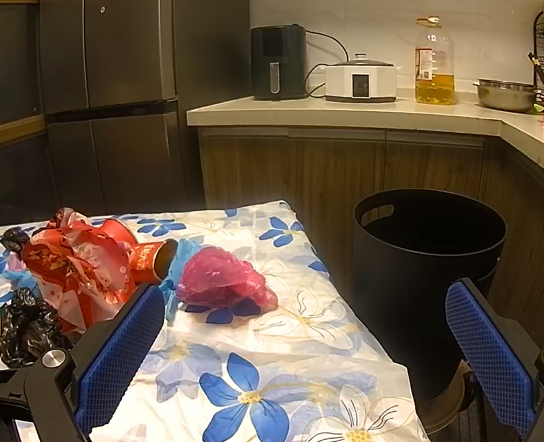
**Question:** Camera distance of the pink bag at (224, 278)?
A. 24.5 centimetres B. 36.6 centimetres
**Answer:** B

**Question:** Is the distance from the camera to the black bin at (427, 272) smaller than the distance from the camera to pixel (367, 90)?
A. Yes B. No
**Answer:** A

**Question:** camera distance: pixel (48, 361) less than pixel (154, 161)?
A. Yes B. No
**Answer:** A

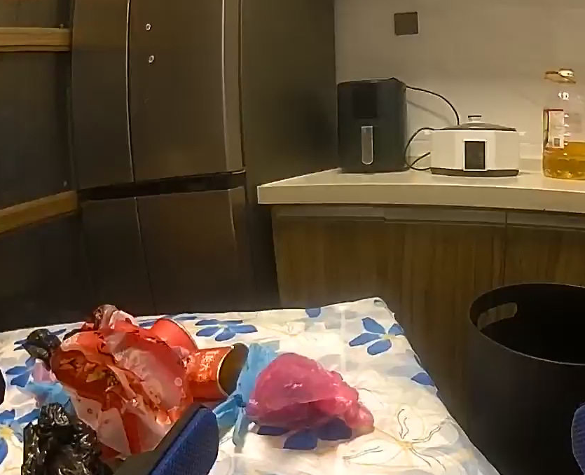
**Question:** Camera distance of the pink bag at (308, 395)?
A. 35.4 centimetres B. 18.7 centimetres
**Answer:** A

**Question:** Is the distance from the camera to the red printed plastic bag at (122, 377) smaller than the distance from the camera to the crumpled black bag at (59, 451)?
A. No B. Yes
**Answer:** A

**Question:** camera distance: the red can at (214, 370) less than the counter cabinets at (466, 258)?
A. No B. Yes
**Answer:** B

